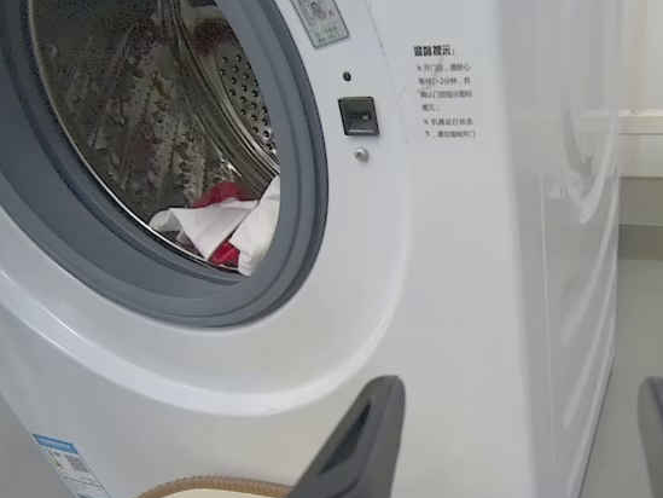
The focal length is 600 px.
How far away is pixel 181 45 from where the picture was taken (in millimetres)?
874

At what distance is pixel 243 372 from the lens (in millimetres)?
538

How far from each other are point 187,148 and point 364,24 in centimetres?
54.0

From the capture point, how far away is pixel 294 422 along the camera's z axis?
19.88 inches

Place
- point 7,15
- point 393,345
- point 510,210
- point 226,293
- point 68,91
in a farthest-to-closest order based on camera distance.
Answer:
point 68,91
point 7,15
point 226,293
point 393,345
point 510,210

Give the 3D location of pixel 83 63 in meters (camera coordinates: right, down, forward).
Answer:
(-0.251, -0.190, 0.753)

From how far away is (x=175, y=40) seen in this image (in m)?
0.868

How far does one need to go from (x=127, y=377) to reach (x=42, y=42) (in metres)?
0.297

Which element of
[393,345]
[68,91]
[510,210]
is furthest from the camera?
[68,91]

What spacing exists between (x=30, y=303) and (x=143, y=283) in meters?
0.131

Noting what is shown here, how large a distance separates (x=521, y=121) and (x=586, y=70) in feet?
0.624

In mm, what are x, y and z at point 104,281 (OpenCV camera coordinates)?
(-187, 31, 573)

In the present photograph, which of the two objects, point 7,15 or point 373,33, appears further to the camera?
point 7,15

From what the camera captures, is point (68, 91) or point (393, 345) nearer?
point (393, 345)

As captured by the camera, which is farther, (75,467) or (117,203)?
(75,467)

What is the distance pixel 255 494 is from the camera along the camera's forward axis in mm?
571

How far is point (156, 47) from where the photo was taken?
0.847 m

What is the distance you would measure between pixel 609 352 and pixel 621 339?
0.143 m

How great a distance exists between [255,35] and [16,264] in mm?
361

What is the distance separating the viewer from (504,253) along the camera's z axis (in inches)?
13.27

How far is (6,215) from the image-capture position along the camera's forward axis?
1.954 feet

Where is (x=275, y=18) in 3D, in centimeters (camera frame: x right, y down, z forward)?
(-2.8, -12.7, 37.7)

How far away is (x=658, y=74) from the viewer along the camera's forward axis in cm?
111.3
